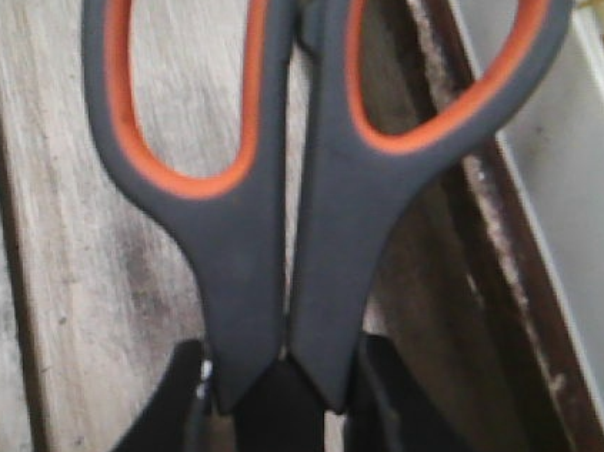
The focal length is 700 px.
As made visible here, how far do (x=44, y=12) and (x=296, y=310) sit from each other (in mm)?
141

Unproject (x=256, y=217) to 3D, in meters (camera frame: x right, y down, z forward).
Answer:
(-0.007, -0.001, 0.109)

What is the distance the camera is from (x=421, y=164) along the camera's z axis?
11.5 centimetres

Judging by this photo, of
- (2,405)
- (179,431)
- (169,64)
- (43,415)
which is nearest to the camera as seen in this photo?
(179,431)

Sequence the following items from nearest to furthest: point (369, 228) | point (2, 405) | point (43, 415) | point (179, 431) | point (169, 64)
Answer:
point (179, 431) < point (369, 228) < point (2, 405) < point (43, 415) < point (169, 64)

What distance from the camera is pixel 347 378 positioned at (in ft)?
0.357

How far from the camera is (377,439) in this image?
3.43 inches

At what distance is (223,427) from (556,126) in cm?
8.9

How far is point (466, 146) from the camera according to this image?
0.114m

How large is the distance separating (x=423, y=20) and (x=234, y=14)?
0.300ft

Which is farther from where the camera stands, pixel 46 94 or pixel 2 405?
pixel 46 94

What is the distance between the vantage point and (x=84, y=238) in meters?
0.187

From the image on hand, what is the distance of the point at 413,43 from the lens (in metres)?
0.157

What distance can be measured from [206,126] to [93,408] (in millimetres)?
88

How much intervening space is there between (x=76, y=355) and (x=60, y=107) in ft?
0.229

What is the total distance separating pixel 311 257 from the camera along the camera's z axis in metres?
0.111

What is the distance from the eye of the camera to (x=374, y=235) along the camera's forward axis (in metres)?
0.114

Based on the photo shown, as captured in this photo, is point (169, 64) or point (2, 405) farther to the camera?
point (169, 64)

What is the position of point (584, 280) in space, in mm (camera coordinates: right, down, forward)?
(54, 10, 138)

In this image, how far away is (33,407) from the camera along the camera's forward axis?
0.168 meters

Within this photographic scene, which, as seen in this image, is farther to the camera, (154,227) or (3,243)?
(154,227)

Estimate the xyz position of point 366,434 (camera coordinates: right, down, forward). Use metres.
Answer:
(0.008, 0.027, 0.093)

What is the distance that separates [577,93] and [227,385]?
0.083 meters
